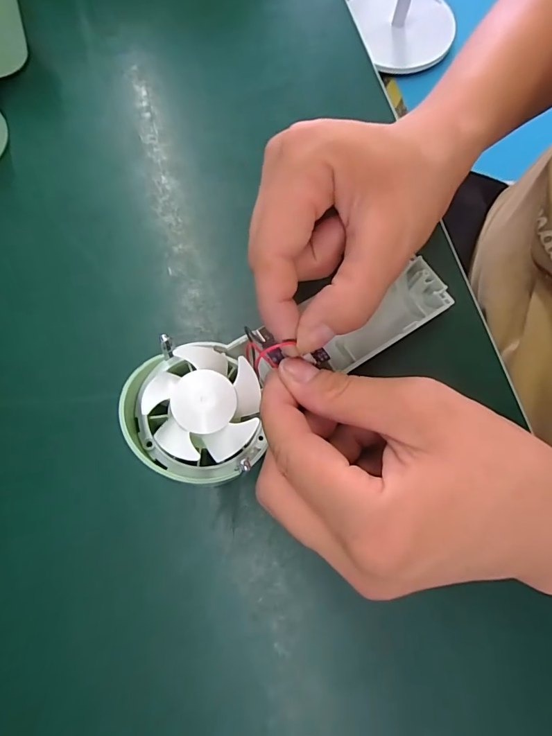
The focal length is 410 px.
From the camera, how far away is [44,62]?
10.85 inches

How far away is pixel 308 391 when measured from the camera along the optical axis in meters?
0.17

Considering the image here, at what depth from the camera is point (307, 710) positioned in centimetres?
17.7

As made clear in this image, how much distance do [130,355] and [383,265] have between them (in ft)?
0.46

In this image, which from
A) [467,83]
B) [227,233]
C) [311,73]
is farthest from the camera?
[311,73]

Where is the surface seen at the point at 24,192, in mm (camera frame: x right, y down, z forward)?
(-151, -106, 246)

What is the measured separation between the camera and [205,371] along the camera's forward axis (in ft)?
0.55

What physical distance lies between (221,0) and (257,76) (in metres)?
0.08

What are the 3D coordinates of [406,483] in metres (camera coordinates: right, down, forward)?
(0.042, 0.038, 0.134)

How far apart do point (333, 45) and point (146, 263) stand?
199 millimetres

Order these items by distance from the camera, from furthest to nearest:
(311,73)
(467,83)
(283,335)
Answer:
(311,73), (467,83), (283,335)

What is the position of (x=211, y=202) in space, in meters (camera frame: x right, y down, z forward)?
(-0.039, -0.099, 0.244)

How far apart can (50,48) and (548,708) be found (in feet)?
1.56

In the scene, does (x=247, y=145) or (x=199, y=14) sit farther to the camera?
(x=199, y=14)

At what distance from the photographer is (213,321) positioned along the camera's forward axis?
8.83 inches

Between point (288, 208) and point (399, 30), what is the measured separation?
4.564ft

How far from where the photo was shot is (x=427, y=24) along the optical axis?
116.0cm

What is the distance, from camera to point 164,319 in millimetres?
225

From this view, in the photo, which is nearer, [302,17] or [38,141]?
[38,141]

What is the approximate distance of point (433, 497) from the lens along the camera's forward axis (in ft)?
0.43

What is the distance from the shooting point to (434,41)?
1145mm

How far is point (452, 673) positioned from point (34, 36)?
0.46m
